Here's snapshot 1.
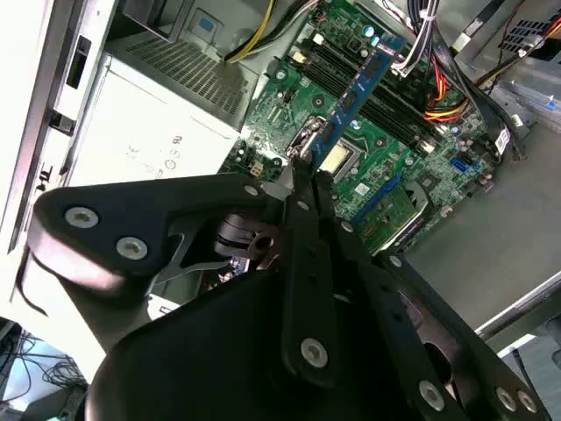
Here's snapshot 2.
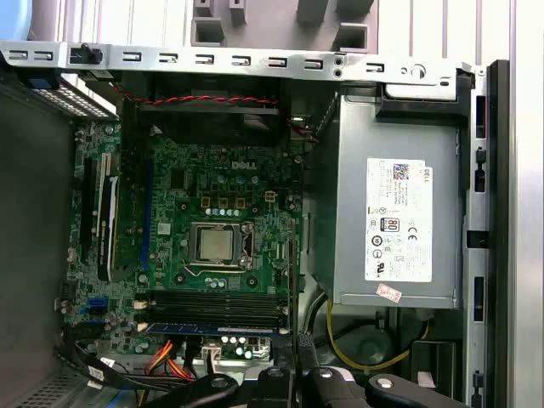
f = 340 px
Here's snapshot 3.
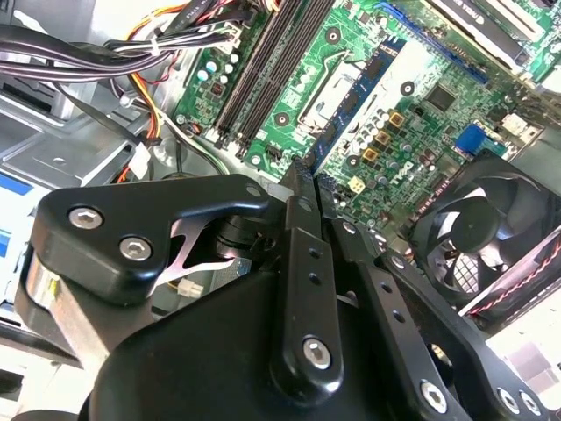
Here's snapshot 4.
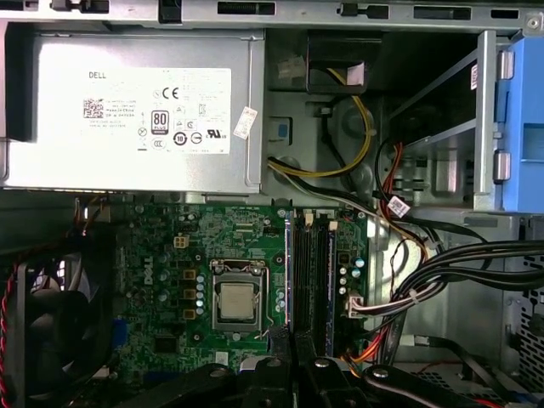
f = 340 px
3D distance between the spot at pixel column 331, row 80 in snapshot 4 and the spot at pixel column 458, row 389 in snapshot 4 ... 27.1 cm
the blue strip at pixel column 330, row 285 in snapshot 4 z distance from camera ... 29.8 cm
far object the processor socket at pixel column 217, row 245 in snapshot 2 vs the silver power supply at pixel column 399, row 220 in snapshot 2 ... the processor socket
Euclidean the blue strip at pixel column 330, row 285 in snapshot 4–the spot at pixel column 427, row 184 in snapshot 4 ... 13.1 cm
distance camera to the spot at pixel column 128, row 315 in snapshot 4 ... 31.2 cm
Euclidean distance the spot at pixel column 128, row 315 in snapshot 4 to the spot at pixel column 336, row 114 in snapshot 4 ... 27.0 cm
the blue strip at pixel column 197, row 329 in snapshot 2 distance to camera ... 32.8 cm
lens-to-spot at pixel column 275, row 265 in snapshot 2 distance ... 35.1 cm
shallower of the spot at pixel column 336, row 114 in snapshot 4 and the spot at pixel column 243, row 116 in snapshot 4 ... the spot at pixel column 243, row 116 in snapshot 4
